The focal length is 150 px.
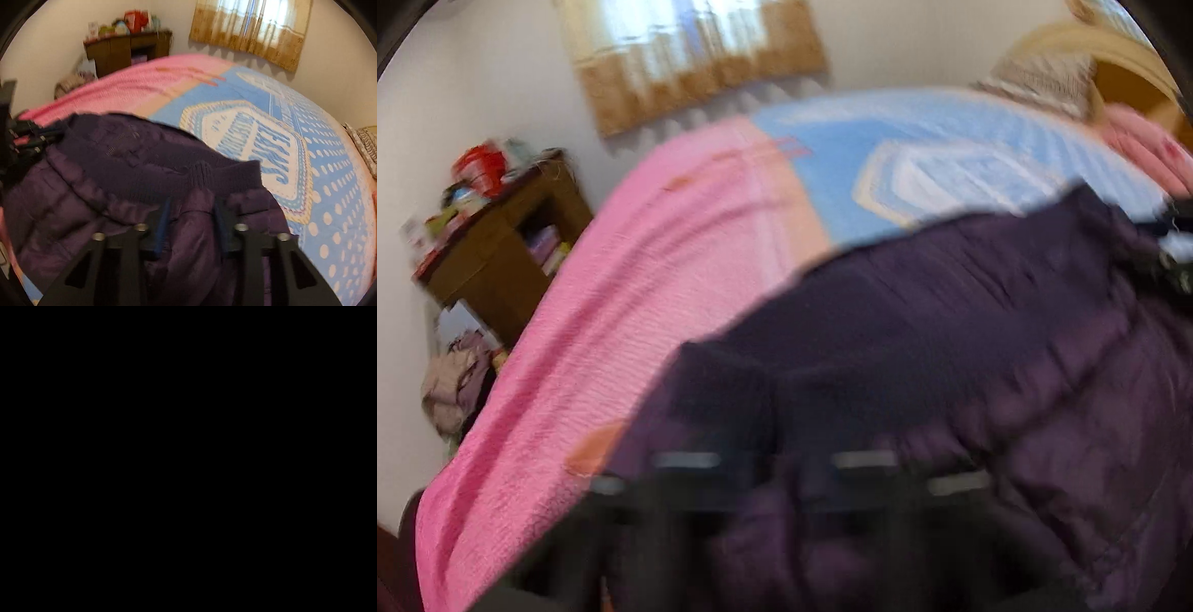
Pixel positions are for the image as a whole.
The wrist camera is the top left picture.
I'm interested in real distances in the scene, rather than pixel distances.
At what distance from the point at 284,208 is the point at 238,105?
0.983 ft

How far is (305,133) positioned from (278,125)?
0.420ft

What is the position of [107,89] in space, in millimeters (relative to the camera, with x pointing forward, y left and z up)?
(344, 250, 216)

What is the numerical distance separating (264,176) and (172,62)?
0.692 meters

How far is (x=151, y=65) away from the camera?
0.542 metres

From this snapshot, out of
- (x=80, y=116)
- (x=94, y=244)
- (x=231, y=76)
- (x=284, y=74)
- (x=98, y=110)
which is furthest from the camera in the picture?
(x=284, y=74)

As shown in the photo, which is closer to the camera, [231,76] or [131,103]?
[131,103]

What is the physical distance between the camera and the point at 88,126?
0.200 metres

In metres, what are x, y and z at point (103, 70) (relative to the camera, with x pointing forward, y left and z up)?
(1.141, 0.958, 0.995)

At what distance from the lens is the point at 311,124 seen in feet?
1.381

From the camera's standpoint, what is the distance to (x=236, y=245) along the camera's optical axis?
0.203 ft

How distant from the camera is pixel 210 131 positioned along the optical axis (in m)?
0.272

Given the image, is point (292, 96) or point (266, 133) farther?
point (292, 96)

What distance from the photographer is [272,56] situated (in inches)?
44.55

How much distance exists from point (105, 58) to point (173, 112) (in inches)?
57.28

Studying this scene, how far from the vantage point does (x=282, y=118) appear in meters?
0.380

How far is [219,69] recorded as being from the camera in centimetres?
62.9
